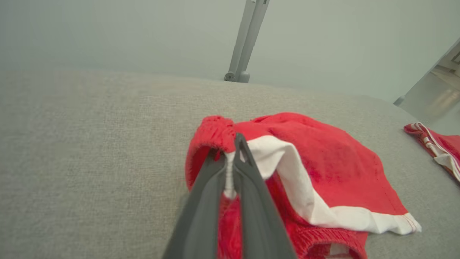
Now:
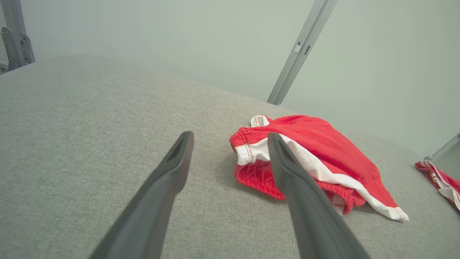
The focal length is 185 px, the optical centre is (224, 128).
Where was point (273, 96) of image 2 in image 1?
[235, 63]
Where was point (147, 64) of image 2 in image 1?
[59, 49]
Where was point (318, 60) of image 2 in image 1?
[282, 8]
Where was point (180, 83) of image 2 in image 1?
[79, 85]
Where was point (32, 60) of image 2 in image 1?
out of view
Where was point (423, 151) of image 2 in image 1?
[395, 93]
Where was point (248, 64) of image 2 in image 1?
[195, 26]
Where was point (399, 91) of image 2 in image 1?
[374, 33]
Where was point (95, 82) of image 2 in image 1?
out of view
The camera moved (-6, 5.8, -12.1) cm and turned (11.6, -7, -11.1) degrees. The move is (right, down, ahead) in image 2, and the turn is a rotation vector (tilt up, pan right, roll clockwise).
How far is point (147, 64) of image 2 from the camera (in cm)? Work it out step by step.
Same point in image 1: (59, 49)
Lens distortion: too large to triangulate
Depth by eye ≈ 70.9 cm
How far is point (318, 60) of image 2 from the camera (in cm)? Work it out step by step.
Same point in image 1: (282, 8)
Lens distortion: small
Without the rotation = (282, 8) rotated by (-11.6, 7, 11.1) degrees = (319, 65)
Parallax in y = 65 - 60 = 5 px, too small to triangulate
Depth by eye ≈ 71.4 cm
